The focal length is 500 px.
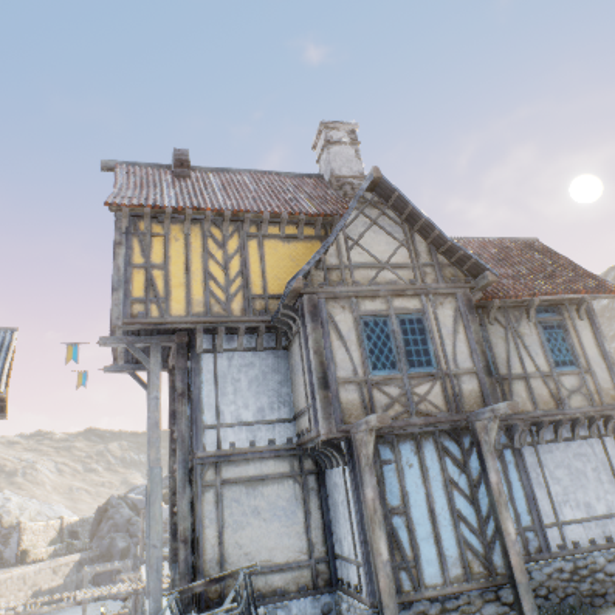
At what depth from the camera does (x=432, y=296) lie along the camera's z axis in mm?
11920

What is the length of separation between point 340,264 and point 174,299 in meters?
4.11

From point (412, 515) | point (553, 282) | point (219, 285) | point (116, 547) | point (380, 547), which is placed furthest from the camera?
point (116, 547)

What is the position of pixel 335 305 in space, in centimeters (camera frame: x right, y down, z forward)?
(61, -9, 1126)

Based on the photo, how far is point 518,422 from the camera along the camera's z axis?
1271 cm

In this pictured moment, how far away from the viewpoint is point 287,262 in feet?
43.7

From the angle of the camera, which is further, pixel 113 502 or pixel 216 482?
pixel 113 502

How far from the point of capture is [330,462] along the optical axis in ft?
37.8

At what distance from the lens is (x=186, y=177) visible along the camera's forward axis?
14.9 meters

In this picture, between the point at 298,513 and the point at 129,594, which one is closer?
the point at 298,513

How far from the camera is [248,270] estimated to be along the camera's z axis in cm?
1285

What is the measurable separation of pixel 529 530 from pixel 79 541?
161 ft

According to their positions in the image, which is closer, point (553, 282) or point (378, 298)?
point (378, 298)

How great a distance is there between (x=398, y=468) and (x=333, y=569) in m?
3.03

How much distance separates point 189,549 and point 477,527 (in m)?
5.97

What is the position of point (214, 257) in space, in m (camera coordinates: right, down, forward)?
(-2.42, -1.33, 12.68)

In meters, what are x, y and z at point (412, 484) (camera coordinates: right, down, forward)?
(2.10, 3.49, 10.51)

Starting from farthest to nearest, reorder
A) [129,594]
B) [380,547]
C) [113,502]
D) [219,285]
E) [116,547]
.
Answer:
[113,502]
[116,547]
[129,594]
[219,285]
[380,547]

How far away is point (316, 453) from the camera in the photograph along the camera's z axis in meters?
11.5

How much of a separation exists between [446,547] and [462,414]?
2546mm

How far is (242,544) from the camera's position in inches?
443

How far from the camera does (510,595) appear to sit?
1017 centimetres

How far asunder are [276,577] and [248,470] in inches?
86.6
